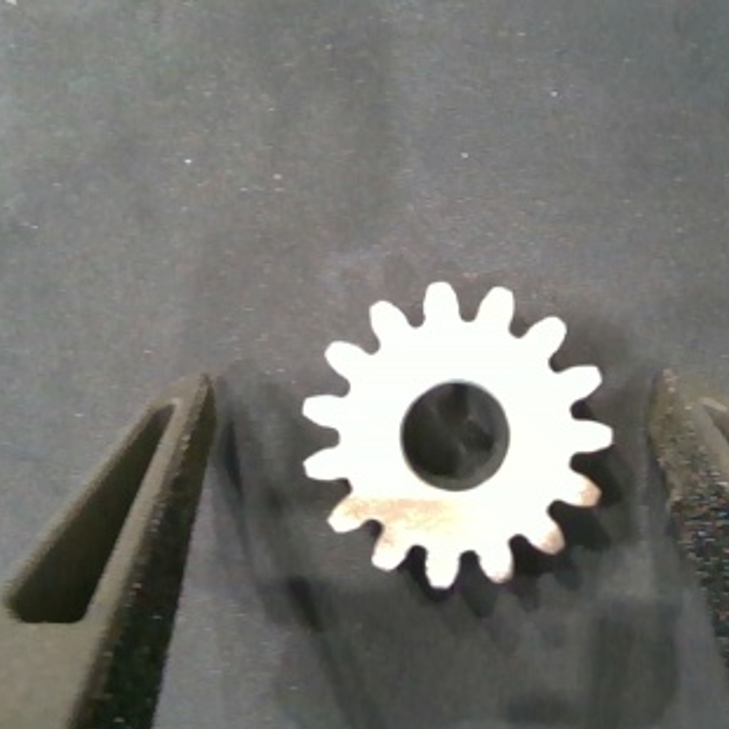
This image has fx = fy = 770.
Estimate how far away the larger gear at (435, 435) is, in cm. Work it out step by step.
True size ~ 3.8 cm
Edges: (340, 439), (611, 428)
Size in pixels = sqrt((611 - 340)**2 + (439 - 428)**2) = 271 px
Distance from the camera = focal length * true size / size in pixels = 770 * 3.8 / 271 = 10.8 cm
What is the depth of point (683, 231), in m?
0.13
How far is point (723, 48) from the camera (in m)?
0.13
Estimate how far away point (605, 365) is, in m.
0.13
